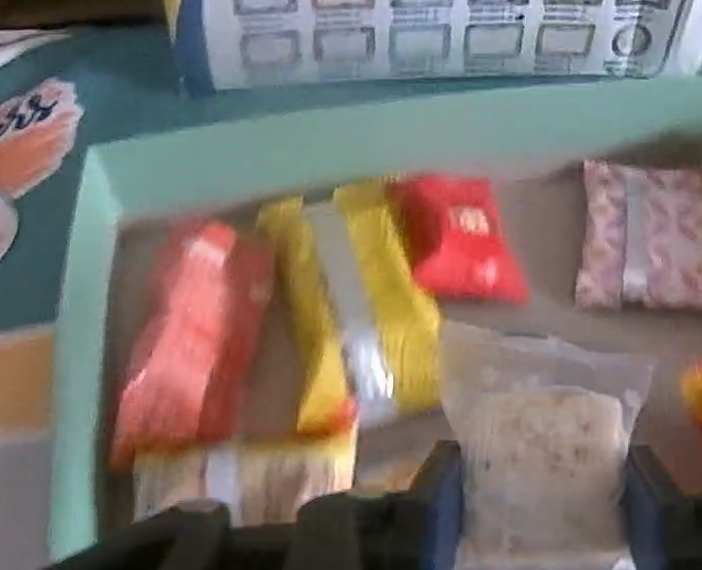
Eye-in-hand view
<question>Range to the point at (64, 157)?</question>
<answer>Approximately 0.40 metres.</answer>
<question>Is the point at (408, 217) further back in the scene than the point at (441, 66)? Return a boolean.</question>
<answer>false</answer>
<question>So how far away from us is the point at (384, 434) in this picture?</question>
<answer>About 0.27 metres.</answer>
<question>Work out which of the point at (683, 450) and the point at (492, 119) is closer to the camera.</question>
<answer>The point at (683, 450), by the look of it.</answer>
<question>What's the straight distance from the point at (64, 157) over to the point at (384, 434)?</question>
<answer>I get 0.25 metres.</answer>
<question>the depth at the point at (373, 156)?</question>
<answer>0.34 metres from the camera.</answer>
